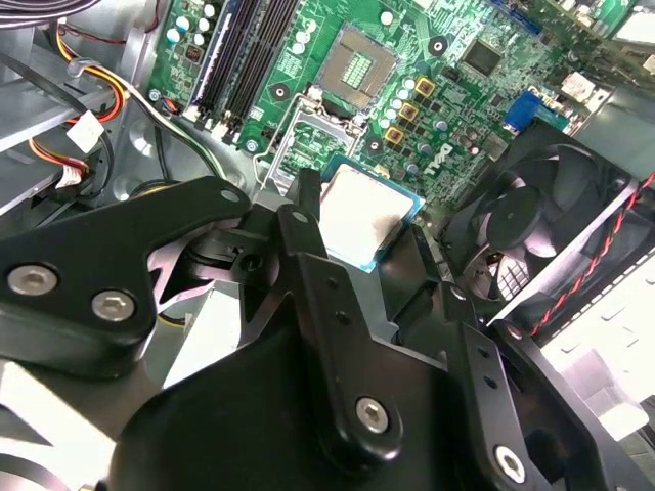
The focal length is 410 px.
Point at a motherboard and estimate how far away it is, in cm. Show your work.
Location: (420, 89)
Endpoints: (177, 104), (584, 104)
Size in the image = 584 − 177 = 407 px
True size ≈ 26.3 cm
Depth = focal length × true size ÷ size in the image = 410 × 26.3 ÷ 407 = 26.5 cm
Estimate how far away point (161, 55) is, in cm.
26.2
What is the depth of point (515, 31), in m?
0.250
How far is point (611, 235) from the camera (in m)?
0.160
